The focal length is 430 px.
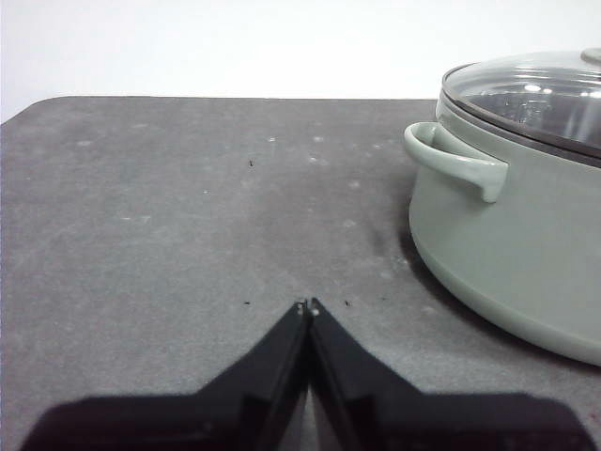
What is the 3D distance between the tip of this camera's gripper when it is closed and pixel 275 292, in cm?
18.8

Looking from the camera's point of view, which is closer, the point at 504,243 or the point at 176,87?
the point at 504,243

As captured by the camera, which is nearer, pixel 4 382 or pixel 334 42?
pixel 4 382

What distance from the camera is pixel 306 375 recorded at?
0.386 feet

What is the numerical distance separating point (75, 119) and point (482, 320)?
0.605m

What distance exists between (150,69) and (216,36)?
0.123 meters

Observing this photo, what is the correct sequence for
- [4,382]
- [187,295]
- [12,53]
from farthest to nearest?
[12,53], [187,295], [4,382]

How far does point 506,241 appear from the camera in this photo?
0.243m

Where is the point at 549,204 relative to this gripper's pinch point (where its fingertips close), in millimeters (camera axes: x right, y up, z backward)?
(125, 38, -88)

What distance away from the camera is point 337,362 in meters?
0.090

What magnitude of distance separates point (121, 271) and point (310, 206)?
7.33 inches

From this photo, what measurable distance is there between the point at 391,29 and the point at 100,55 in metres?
0.484

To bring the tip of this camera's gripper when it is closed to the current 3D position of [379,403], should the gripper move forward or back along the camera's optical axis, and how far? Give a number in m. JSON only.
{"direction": "back", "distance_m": 0.077}

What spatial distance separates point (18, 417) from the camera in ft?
0.746

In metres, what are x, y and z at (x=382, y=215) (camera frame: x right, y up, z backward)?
(0.074, 0.010, -0.420)

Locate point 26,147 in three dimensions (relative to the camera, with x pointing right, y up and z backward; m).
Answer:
(-0.349, 0.098, -0.532)

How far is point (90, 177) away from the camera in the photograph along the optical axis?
467mm

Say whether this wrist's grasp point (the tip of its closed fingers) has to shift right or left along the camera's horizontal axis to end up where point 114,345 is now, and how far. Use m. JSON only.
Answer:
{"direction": "left", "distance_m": 0.122}

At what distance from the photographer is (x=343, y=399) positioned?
3.00 inches

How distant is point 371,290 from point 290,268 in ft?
0.221

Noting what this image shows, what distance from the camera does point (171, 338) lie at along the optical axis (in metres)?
0.277

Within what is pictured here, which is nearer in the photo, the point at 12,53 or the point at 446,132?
the point at 446,132

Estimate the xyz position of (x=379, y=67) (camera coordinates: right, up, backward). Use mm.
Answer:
(129, 283, -762)

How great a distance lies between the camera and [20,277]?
32.2cm

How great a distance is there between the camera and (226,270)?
33.9 cm

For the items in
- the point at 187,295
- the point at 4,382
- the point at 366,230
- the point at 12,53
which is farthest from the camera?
the point at 12,53

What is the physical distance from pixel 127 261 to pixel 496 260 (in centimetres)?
27.1
